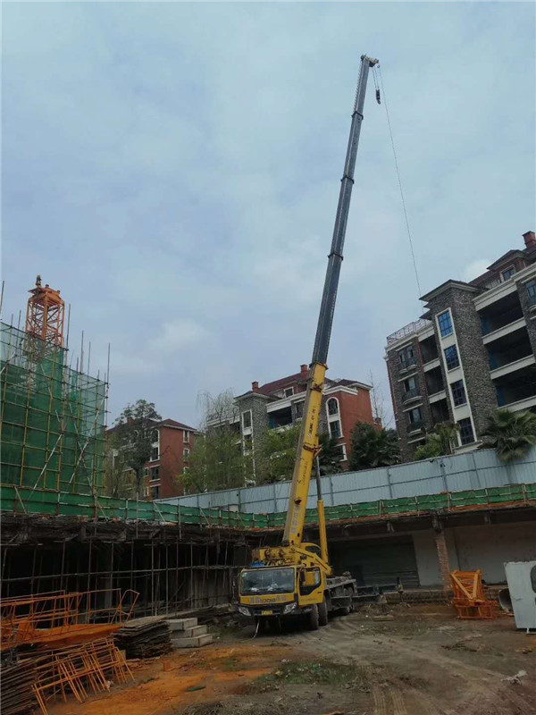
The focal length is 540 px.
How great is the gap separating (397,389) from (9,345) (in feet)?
119

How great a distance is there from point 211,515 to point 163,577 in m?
3.45

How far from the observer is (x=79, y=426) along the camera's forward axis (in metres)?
23.6

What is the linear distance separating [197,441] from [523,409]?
25.5 metres

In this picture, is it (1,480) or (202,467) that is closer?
(1,480)

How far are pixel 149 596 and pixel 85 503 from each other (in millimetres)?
5226

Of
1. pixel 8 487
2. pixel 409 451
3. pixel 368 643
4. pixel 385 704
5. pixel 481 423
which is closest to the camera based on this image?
pixel 385 704

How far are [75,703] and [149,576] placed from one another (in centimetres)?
1156

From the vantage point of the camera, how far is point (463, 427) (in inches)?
1608

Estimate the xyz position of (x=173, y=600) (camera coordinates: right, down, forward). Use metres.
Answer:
(-3.76, 9.68, 21.73)

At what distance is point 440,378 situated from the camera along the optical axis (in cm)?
4709

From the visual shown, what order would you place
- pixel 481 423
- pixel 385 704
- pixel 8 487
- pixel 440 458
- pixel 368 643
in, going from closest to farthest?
pixel 385 704, pixel 368 643, pixel 8 487, pixel 440 458, pixel 481 423

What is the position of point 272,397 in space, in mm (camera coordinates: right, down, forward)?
(564, 4567, 62531)

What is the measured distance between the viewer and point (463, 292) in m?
43.1

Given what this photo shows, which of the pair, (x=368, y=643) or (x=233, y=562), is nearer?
(x=368, y=643)

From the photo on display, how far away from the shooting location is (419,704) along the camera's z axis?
8.40m

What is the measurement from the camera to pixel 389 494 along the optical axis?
31.6 m

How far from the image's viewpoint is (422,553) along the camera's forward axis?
27.6 meters

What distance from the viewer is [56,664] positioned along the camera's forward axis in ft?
34.6

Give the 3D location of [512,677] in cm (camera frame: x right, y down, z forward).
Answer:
(426, 558, 948)

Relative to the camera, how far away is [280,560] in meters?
16.7

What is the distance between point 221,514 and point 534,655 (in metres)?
16.1

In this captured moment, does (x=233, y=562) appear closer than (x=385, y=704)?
No
